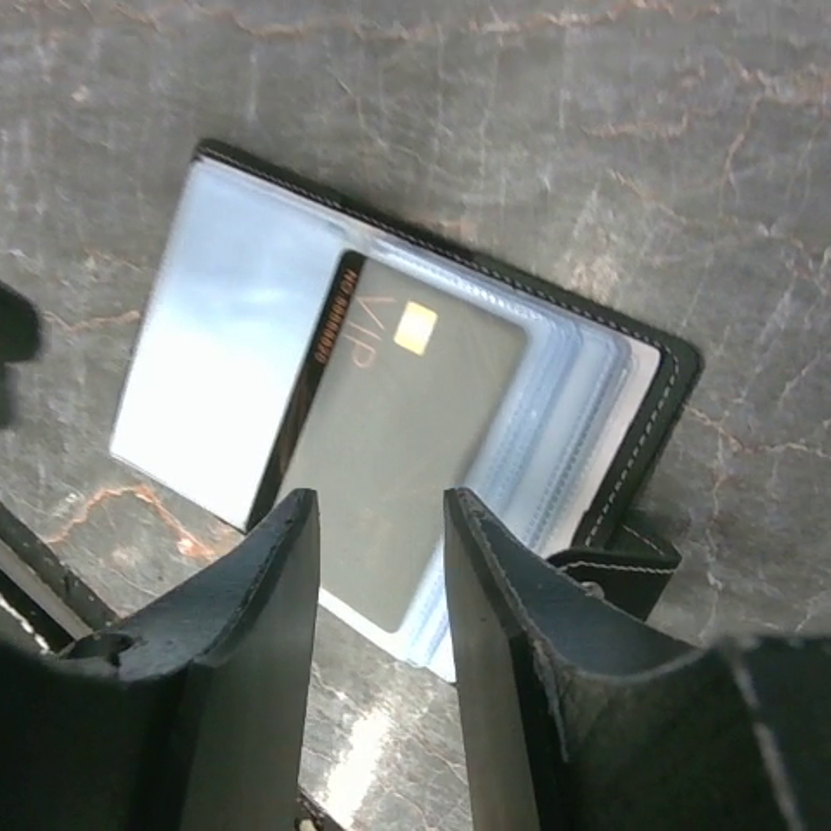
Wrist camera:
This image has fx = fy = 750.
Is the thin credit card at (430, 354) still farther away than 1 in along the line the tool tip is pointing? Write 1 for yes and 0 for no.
1
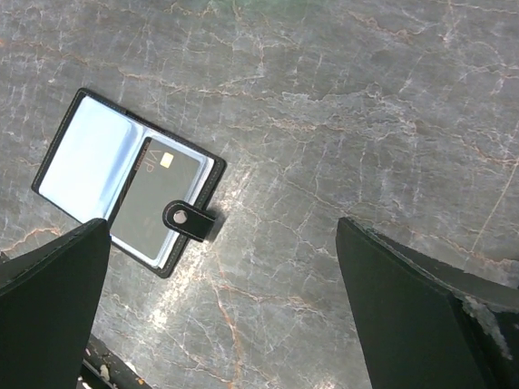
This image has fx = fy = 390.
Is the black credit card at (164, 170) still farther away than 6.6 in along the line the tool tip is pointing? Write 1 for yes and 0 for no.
0
